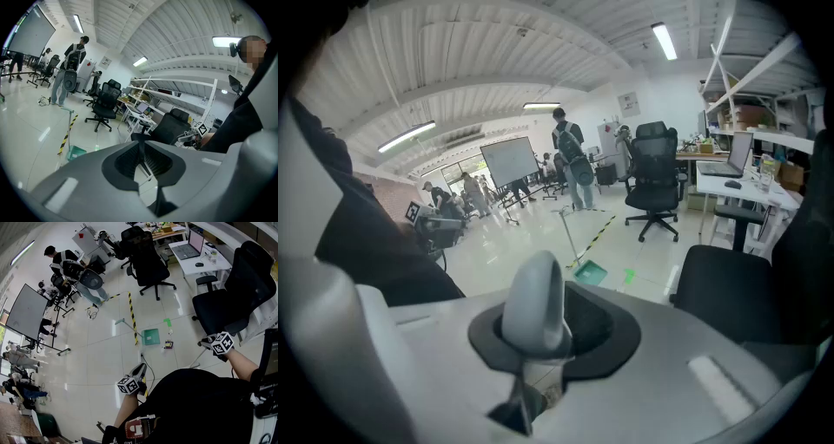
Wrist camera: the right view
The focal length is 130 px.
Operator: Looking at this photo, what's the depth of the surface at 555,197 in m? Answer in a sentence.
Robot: The camera is 3.50 m from the surface at 555,197.
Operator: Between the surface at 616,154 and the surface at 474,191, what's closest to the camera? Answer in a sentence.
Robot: That would be the surface at 616,154.
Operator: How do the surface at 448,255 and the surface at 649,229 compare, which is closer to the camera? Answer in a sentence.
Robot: The surface at 649,229 sits closer.
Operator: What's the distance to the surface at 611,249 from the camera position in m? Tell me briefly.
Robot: 1.34 m.
